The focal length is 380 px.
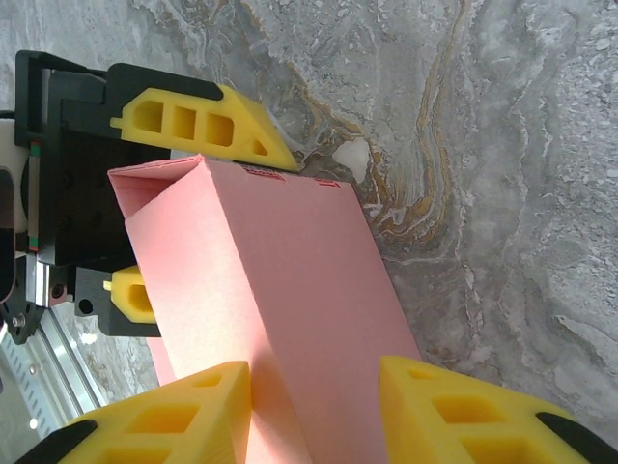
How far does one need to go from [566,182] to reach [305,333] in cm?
11.4

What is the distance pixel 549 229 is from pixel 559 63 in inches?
2.45

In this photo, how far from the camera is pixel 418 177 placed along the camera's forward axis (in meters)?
0.169

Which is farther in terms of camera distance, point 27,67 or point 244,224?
point 27,67

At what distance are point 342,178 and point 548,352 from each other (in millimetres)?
115

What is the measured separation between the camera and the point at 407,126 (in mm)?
171

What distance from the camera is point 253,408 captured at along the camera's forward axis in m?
0.093

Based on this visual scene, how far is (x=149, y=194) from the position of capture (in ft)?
0.414

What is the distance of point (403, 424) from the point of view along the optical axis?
7.2cm

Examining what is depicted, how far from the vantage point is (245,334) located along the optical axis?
0.094 meters

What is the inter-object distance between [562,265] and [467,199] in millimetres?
43

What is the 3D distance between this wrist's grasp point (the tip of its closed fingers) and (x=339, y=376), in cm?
1.6

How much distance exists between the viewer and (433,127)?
0.540 ft

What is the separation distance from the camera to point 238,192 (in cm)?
10.5

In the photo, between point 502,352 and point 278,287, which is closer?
point 278,287

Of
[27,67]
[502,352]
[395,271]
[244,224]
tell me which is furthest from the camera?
[395,271]

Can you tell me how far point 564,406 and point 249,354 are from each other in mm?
128

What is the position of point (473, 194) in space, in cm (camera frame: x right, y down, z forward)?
(6.8, -1.6, 15.7)

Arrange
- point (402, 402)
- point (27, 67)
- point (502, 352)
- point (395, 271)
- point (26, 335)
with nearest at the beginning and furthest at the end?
point (402, 402), point (27, 67), point (502, 352), point (395, 271), point (26, 335)

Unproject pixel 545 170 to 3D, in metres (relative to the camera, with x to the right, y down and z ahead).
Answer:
(0.090, -0.024, 0.143)

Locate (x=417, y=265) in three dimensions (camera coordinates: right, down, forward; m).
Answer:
(0.049, 0.015, 0.171)

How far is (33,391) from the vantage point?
387 millimetres

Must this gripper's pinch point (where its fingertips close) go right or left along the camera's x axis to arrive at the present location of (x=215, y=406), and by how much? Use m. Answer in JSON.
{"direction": "left", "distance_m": 0.018}

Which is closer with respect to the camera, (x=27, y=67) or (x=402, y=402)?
(x=402, y=402)

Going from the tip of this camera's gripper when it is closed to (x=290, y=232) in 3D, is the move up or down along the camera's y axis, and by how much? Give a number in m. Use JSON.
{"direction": "up", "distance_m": 0.035}

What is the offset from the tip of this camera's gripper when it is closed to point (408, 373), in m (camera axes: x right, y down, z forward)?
(0.020, -0.005, -0.013)

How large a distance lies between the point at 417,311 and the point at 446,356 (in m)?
0.022
